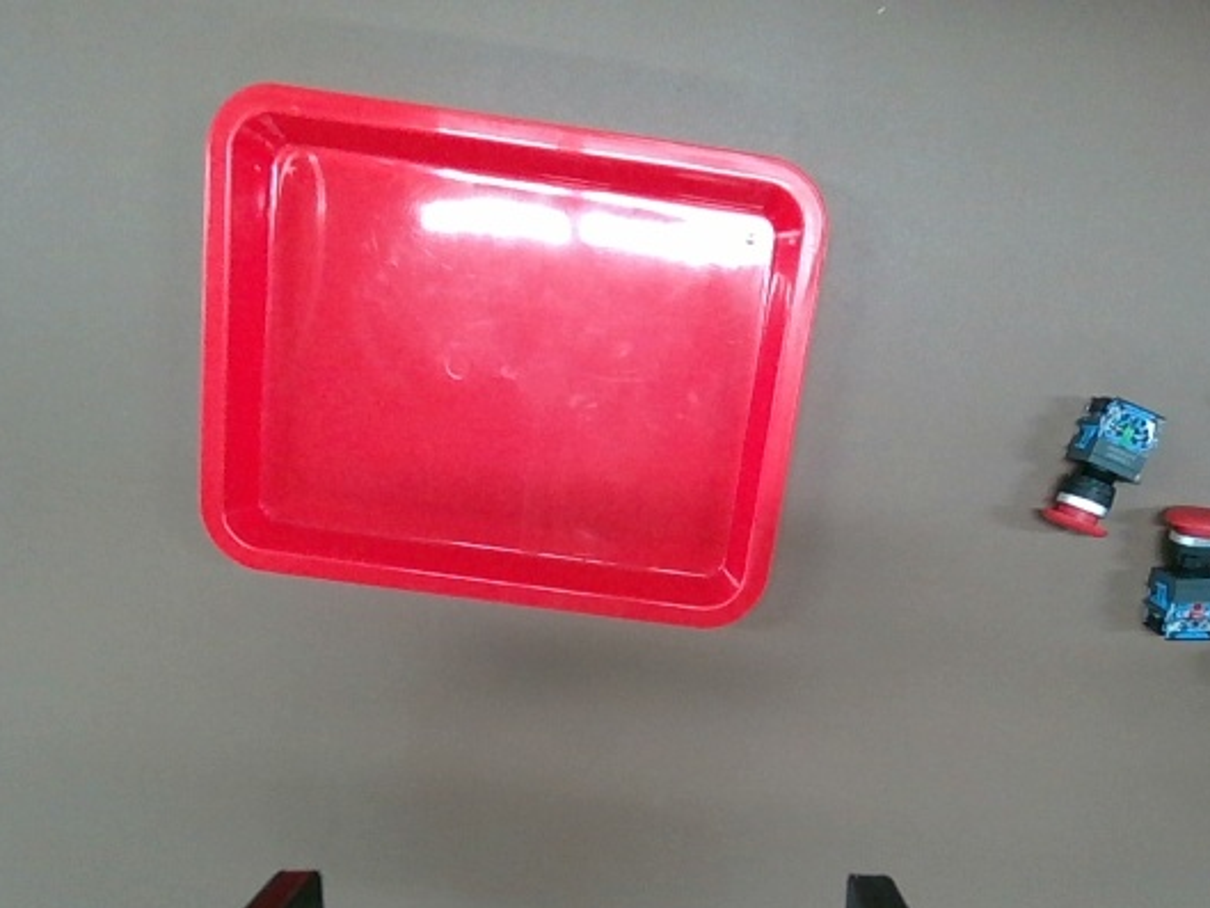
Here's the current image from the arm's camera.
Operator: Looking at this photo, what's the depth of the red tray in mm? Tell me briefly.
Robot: The depth is 515 millimetres.
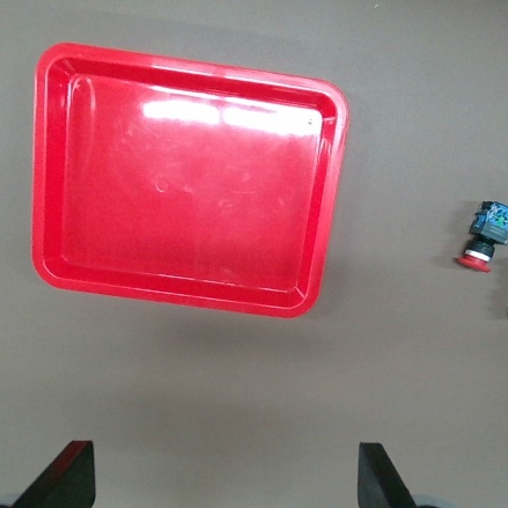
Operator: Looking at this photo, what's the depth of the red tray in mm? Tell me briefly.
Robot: The depth is 515 millimetres.
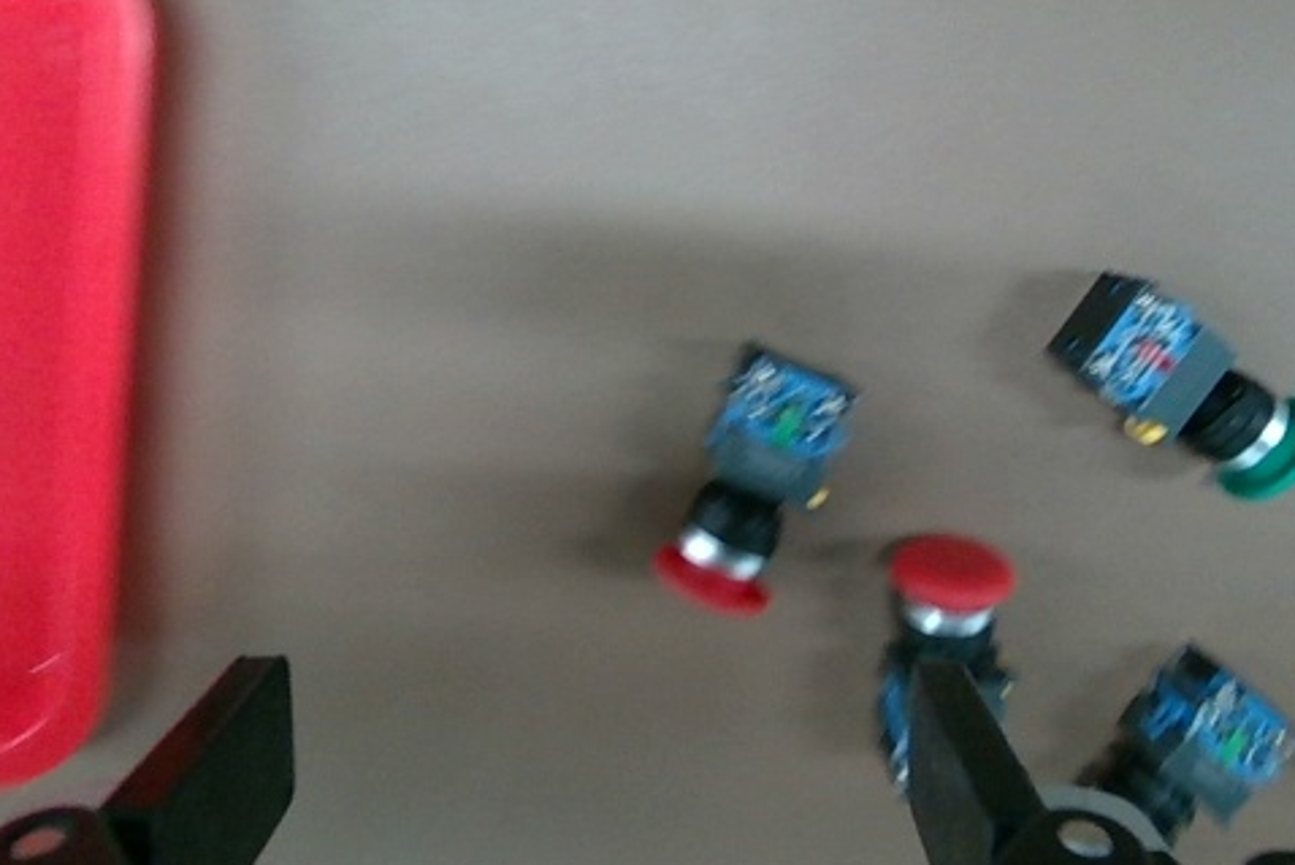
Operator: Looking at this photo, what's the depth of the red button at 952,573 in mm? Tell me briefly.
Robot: The depth is 328 millimetres.
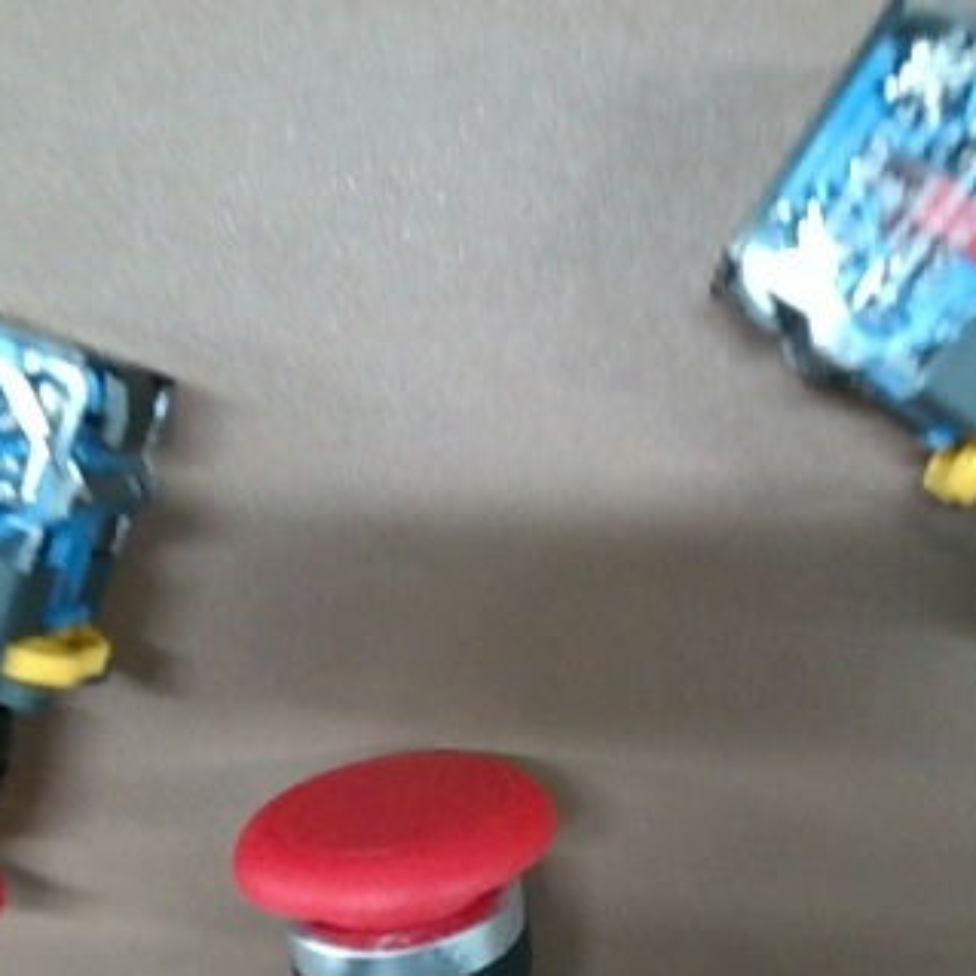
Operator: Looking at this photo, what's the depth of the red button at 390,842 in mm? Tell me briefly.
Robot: The depth is 139 millimetres.
